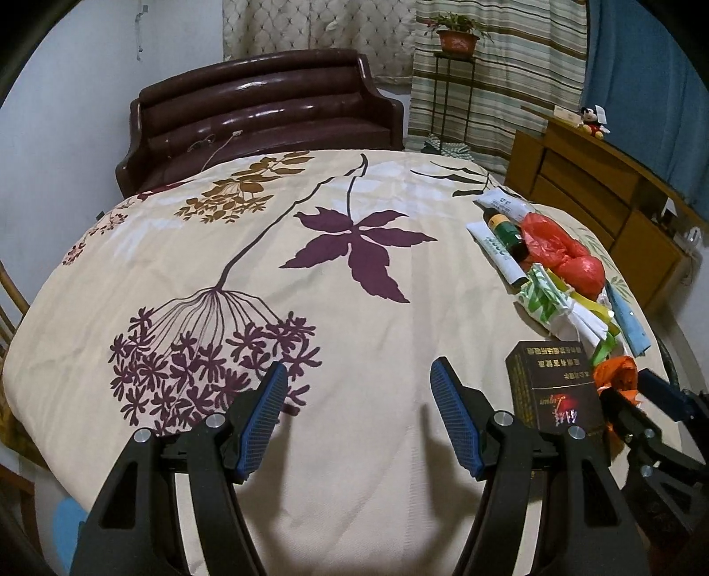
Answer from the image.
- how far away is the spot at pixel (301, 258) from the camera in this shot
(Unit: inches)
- 8.4in
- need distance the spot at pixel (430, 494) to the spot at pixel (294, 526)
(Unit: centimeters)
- 6.5cm
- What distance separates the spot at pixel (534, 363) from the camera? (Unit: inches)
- 5.0in
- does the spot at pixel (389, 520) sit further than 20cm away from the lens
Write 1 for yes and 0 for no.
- 0
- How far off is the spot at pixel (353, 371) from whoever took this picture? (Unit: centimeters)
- 14.9cm
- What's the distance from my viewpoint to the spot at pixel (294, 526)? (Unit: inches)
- 3.5in
